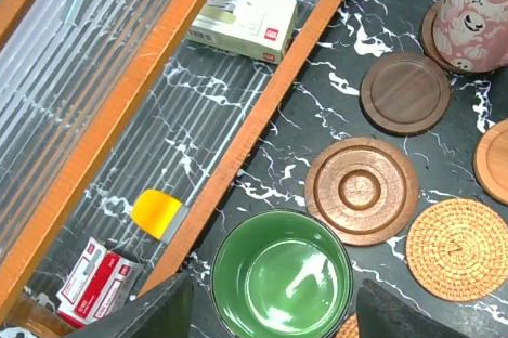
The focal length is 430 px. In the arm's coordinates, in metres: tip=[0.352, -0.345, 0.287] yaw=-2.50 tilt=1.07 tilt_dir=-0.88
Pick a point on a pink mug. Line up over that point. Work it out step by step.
Pink mug: pixel (493, 8)
Spot straight below the gripper: (300, 305)
Offset right in the picture ≈ 0.156 m
Offset up in the picture ≈ 0.227 m
Picture right, in the arm's axes = (cos(yaw), sin(yaw)) = (cos(-2.50), sin(-2.50)) = (-0.801, -0.598)
Picture up, in the arm's axes = (-sin(yaw), cos(yaw)) = (0.598, -0.801)
Move = offset right × picture right + offset up × picture up = 0.156 × (-0.801, -0.598) + 0.227 × (0.598, -0.801) = (0.011, -0.275) m
Target = tip + move = (0.352, -0.345) + (0.011, -0.275) = (0.363, -0.620) m
Distance to move = √(0.011² + (-0.275)²) = 0.275 m
Already lined up (within 0.02 m)? 0.275 ≥ 0.02, so no
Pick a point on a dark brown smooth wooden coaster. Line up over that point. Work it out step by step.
Dark brown smooth wooden coaster: pixel (361, 186)
Spot straight below the gripper: (300, 305)
Offset right in the picture ≈ 0.060 m
Offset up in the picture ≈ 0.115 m
Picture right, in the arm's axes = (cos(yaw), sin(yaw)) = (cos(-2.50), sin(-2.50)) = (-0.801, -0.598)
Picture up, in the arm's axes = (-sin(yaw), cos(yaw)) = (0.598, -0.801)
Move = offset right × picture right + offset up × picture up = 0.060 × (-0.801, -0.598) + 0.115 × (0.598, -0.801) = (0.021, -0.128) m
Target = tip + move = (0.352, -0.345) + (0.021, -0.128) = (0.373, -0.473) m
Distance to move = √(0.021² + (-0.128)²) = 0.130 m
Already lined up (within 0.02 m)? 0.130 ≥ 0.02, so no
